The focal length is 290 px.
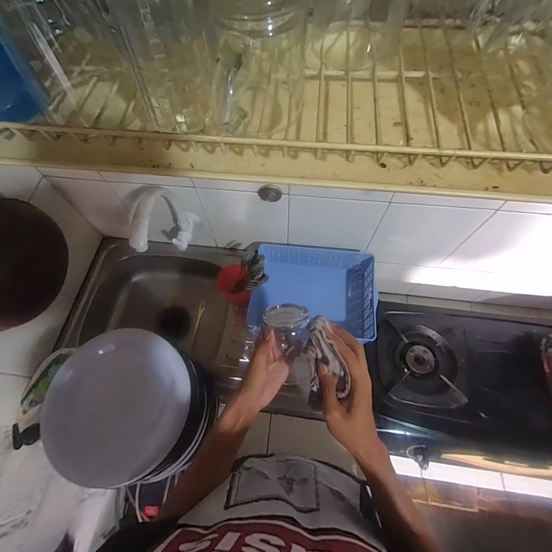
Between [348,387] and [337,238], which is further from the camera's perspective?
[337,238]

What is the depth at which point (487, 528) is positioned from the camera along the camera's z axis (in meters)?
1.205

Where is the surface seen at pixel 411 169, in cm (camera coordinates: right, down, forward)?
(11.7, -9.3, 25.3)

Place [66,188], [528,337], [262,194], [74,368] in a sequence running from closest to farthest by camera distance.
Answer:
1. [74,368]
2. [262,194]
3. [66,188]
4. [528,337]

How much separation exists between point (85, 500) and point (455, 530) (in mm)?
1432

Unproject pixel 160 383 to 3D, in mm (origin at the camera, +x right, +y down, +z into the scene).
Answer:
(-186, 173, 472)

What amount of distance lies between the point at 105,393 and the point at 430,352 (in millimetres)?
746

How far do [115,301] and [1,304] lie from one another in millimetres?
327

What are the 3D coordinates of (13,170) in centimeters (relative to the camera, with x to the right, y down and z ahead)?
(-51.5, -20.7, 55.1)

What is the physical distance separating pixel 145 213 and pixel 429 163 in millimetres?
403

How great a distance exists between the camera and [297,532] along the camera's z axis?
307 mm

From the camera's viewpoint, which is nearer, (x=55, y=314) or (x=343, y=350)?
(x=343, y=350)

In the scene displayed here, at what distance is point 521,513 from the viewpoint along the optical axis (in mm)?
1176

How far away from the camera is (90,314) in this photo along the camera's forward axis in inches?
30.78

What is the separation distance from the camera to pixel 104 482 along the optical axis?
0.416m

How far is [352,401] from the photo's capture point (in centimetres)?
36.0

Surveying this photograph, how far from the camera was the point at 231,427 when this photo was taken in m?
0.404

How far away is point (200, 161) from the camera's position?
0.263 m

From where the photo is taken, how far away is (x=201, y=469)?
0.401 m

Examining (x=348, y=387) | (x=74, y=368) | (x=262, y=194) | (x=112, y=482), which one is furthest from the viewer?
(x=262, y=194)

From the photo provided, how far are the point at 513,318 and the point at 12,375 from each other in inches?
53.07

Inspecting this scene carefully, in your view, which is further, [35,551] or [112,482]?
[35,551]

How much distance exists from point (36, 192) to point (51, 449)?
0.512 m
